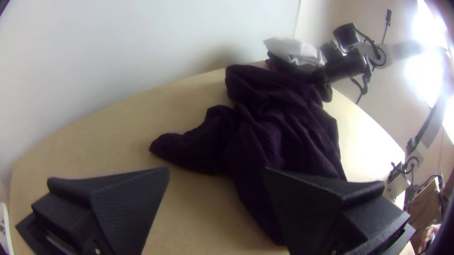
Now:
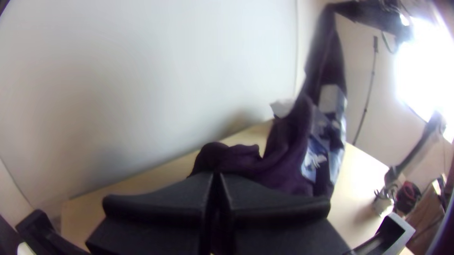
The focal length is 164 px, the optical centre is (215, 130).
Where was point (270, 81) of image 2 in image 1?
[265, 22]
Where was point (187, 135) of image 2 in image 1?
[154, 70]
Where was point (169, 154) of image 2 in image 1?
[130, 94]
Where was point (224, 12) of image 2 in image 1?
out of view
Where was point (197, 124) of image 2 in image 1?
[167, 57]
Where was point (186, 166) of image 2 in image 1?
[143, 105]
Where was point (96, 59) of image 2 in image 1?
out of view
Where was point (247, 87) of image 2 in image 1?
[235, 20]
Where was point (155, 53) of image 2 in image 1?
out of view
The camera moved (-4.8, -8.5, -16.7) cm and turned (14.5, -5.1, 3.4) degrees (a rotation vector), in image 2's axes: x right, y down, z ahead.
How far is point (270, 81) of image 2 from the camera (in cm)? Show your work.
In image 1: (265, 22)
Lens distortion: too large to triangulate
Estimated depth ≈ 91.7 cm
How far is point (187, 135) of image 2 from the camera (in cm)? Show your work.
In image 1: (154, 70)
Lens distortion: too large to triangulate
Estimated depth ≈ 74.5 cm
